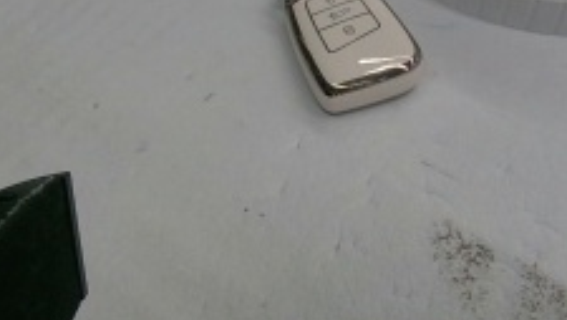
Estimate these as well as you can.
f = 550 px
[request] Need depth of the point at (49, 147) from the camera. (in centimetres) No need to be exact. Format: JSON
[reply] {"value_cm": 20}
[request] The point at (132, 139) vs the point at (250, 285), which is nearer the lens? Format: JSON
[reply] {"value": "point at (250, 285)"}
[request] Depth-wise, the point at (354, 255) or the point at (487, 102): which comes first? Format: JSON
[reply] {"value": "point at (354, 255)"}
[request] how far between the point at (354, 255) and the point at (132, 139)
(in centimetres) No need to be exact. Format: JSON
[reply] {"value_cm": 9}
